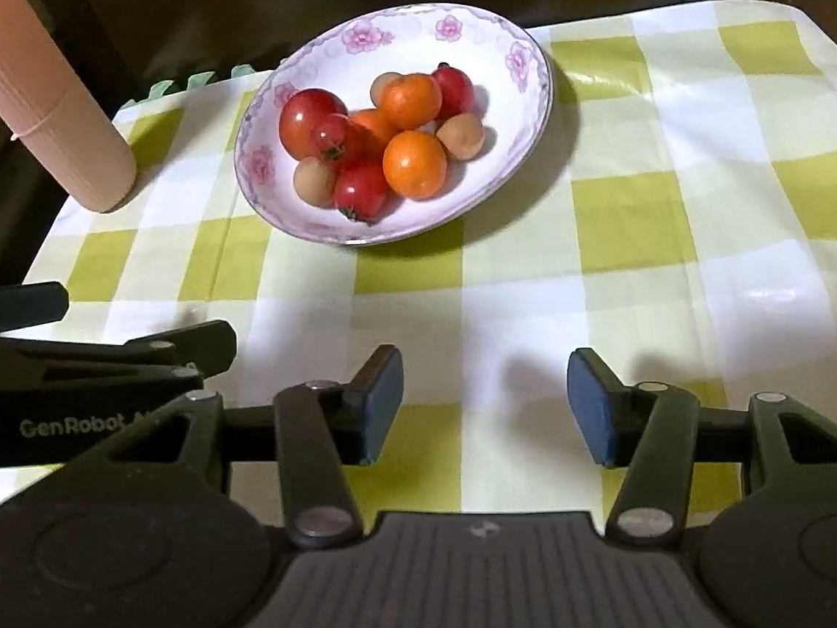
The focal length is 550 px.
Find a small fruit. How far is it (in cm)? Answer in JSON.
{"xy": [415, 158], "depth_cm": 27.1}
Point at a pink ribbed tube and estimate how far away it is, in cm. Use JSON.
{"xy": [31, 101], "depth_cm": 24.5}
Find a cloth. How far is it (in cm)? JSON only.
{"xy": [717, 214], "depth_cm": 25.8}
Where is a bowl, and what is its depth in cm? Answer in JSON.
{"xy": [407, 39], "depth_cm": 35.1}
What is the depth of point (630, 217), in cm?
27.0
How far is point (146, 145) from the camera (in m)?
0.370
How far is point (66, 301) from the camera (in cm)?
19.4
